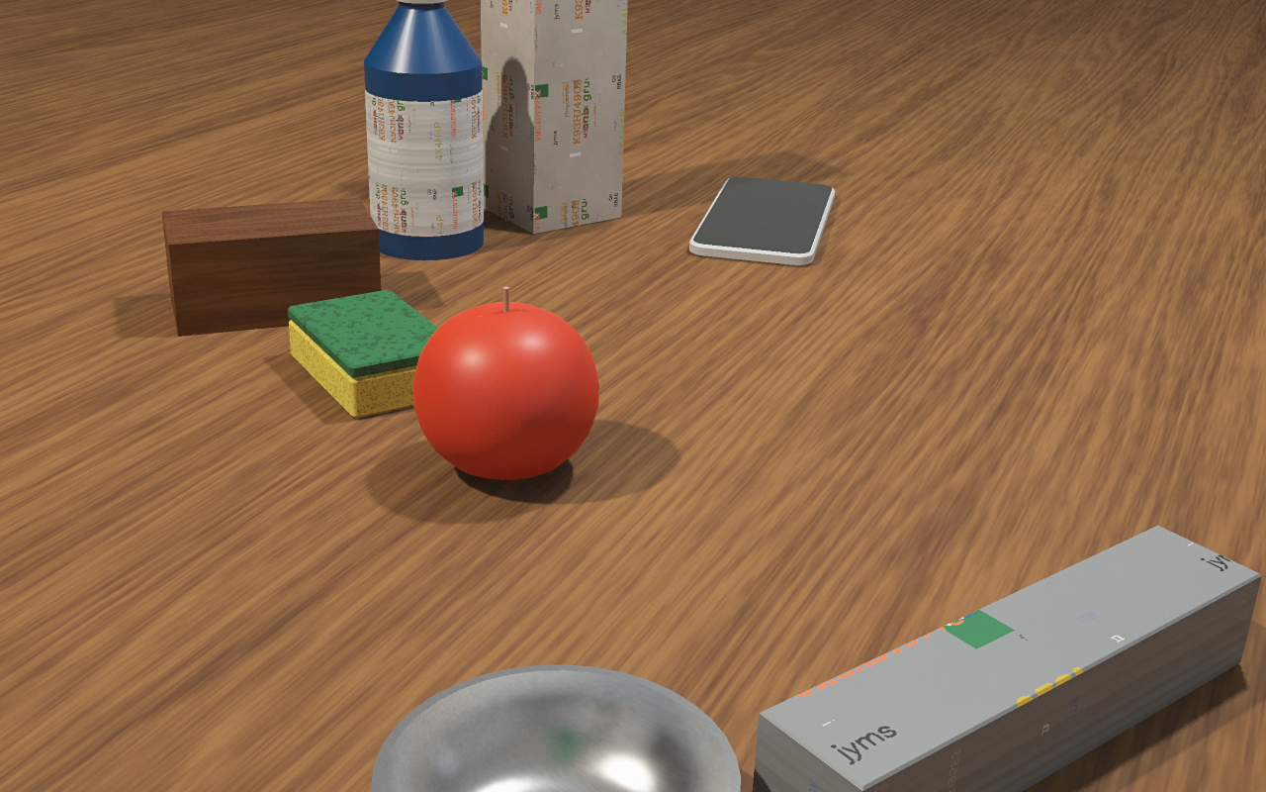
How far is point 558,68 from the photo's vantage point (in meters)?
0.887

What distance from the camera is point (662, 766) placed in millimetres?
433

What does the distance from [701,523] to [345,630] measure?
15.3 centimetres

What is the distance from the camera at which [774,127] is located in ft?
3.908

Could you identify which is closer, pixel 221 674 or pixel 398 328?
pixel 221 674

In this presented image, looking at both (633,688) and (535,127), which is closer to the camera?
(633,688)

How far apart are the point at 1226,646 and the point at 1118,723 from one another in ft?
0.196

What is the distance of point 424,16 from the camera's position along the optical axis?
2.722ft

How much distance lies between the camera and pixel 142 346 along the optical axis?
29.07 inches

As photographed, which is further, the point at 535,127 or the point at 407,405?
the point at 535,127

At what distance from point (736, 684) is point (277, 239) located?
379 mm

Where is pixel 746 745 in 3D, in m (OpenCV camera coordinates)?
(0.036, 0.111, 0.463)

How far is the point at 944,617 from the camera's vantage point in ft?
1.755

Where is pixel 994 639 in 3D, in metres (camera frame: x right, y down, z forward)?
(0.113, 0.076, 0.457)

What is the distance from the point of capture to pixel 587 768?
1.444 ft

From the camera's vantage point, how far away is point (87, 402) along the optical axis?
26.66 inches

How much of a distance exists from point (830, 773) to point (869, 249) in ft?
1.831

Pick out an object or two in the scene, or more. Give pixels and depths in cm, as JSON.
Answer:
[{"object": "block", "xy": [266, 261], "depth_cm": 75.2}, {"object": "phone", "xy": [765, 222], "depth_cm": 93.2}]
